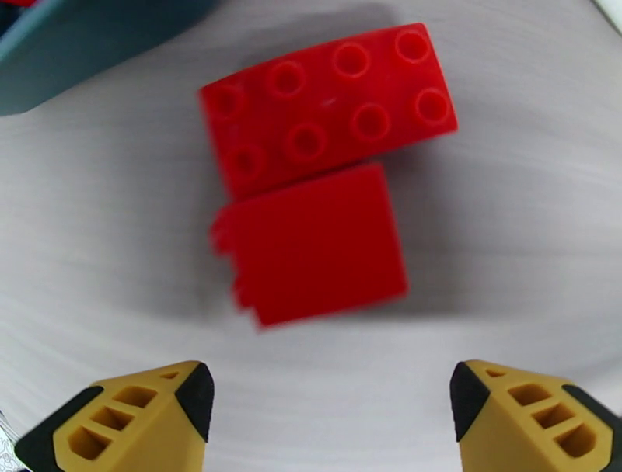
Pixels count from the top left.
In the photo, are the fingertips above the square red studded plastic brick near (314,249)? no
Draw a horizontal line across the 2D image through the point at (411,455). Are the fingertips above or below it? above
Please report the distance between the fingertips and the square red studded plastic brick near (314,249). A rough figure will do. 2 inches
